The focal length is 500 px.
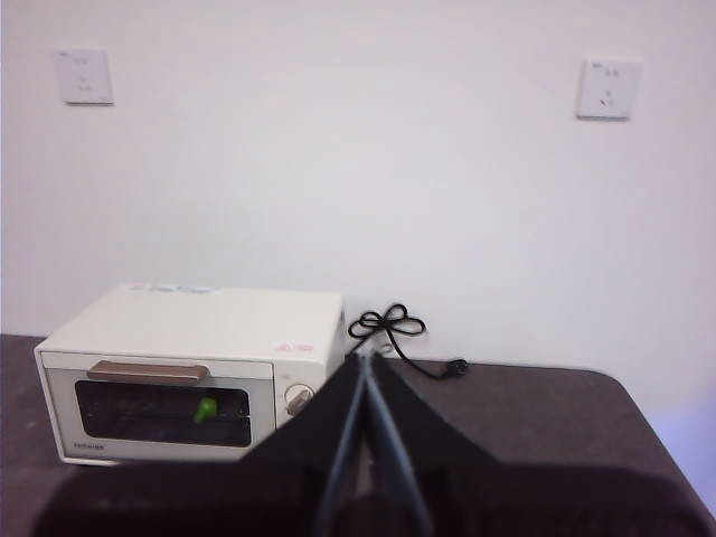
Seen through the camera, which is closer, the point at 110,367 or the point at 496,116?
the point at 110,367

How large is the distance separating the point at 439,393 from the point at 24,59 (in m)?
0.924

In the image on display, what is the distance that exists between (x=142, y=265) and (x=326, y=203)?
0.385 m

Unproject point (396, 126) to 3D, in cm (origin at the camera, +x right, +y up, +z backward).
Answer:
(5.1, 24.0, -86.3)

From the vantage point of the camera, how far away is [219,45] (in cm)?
84.1

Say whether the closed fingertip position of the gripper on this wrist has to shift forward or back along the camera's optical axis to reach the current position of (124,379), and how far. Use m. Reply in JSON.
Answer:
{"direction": "forward", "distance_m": 0.470}

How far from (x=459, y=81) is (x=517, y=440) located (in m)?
0.583

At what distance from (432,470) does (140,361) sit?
61.6cm

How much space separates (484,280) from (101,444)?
2.183 ft

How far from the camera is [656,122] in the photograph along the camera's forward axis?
2.712ft

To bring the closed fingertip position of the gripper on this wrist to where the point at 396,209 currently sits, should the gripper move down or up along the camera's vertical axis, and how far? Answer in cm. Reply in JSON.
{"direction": "up", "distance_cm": 13.3}

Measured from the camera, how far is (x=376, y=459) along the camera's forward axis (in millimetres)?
106

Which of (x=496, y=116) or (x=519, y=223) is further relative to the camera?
(x=519, y=223)

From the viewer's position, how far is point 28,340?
40.30 inches

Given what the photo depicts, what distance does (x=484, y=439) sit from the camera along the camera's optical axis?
78.6cm

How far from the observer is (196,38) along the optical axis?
84.0 cm

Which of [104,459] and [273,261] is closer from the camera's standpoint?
[104,459]

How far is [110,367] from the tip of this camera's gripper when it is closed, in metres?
0.579

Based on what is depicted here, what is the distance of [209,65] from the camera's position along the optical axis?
853 millimetres

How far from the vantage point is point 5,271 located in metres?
1.005

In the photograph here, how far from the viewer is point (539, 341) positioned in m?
0.973

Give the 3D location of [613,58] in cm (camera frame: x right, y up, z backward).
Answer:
(39.1, 33.1, -80.4)

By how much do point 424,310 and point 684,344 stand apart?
1.601 feet

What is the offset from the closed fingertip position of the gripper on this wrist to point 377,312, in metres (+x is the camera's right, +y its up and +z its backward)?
(0.020, -0.060, -0.857)

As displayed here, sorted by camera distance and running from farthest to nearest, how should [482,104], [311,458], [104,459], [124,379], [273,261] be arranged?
[273,261] → [482,104] → [104,459] → [124,379] → [311,458]

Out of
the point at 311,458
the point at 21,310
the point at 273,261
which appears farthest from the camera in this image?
the point at 21,310

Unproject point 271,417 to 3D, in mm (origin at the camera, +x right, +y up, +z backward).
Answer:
(-120, -189, -633)
